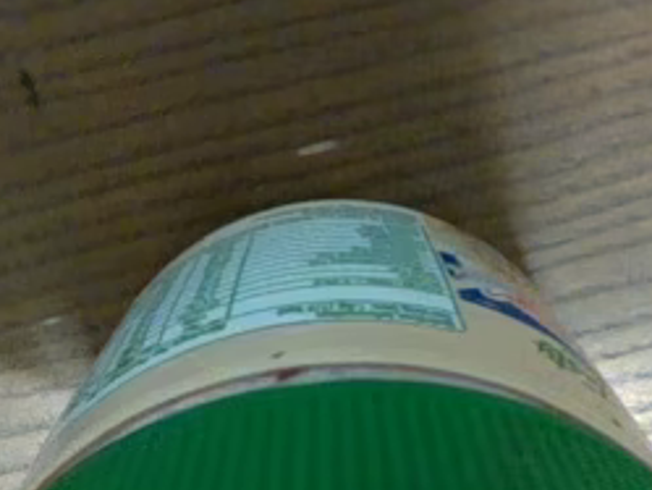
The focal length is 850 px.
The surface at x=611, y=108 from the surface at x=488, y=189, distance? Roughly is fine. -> 2 centimeters
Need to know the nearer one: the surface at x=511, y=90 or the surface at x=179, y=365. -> The surface at x=179, y=365
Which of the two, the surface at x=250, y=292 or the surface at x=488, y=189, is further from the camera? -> The surface at x=488, y=189
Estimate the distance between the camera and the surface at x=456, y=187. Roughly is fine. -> 12 centimeters
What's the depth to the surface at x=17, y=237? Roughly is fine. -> 12 centimeters
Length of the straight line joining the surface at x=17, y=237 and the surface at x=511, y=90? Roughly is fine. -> 7 centimeters
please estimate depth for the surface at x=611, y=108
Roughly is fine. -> 12 centimeters
